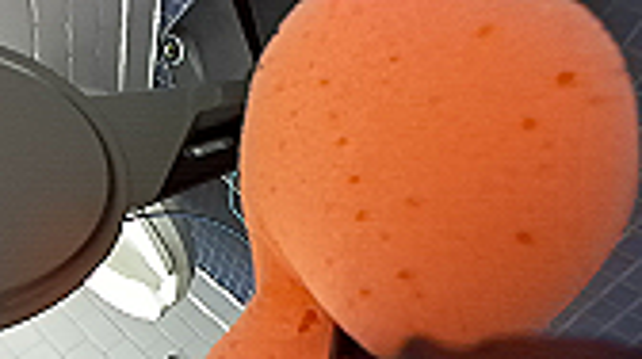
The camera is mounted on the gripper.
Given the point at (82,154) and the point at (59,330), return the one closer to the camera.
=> the point at (82,154)
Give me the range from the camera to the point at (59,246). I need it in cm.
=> 14.8 cm
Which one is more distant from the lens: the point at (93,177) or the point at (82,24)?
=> the point at (82,24)
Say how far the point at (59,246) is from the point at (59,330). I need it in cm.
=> 124.7 cm
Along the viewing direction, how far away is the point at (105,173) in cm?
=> 17.1 cm
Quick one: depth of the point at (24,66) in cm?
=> 16.3 cm
